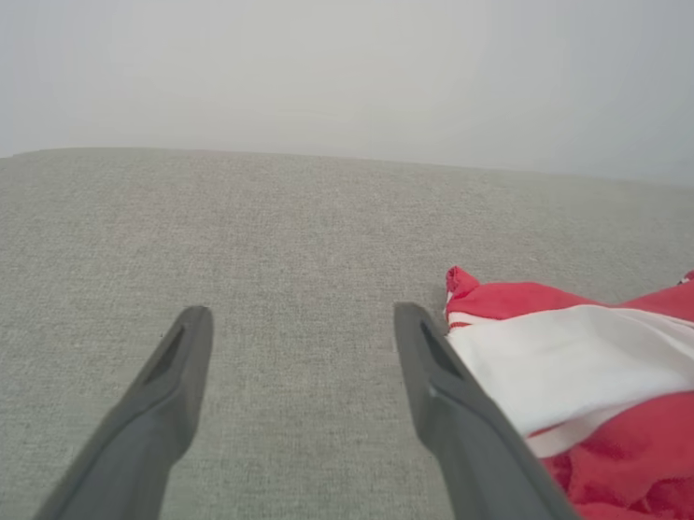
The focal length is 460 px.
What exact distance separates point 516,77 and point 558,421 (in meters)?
0.53

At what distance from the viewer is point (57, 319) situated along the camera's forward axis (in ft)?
0.77

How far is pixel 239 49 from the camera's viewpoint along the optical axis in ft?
1.76

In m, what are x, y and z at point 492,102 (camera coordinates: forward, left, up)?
(0.612, -0.192, 0.210)

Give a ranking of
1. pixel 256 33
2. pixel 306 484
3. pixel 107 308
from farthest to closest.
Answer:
pixel 256 33, pixel 107 308, pixel 306 484

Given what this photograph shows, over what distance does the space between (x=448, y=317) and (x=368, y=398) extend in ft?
0.17

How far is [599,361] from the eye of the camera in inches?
7.34

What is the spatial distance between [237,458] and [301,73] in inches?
19.33

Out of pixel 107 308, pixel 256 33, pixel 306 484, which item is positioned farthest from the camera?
pixel 256 33

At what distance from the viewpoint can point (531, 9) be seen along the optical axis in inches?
21.46

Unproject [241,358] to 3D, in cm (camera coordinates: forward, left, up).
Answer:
(22.5, 5.2, -4.8)

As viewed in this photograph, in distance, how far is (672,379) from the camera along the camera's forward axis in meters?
0.17

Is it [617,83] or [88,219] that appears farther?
[617,83]

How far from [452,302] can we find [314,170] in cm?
22.3

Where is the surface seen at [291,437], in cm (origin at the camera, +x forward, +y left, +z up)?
(19.7, 2.4, -7.6)

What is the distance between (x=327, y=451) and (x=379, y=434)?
0.079 feet

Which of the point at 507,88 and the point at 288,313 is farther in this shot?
the point at 507,88

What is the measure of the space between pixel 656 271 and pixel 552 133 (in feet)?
1.27

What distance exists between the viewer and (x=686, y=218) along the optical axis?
389 millimetres

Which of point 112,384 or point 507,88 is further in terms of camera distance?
point 507,88

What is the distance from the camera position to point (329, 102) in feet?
1.93

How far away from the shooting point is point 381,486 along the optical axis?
0.19 m

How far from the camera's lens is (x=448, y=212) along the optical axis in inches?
13.88
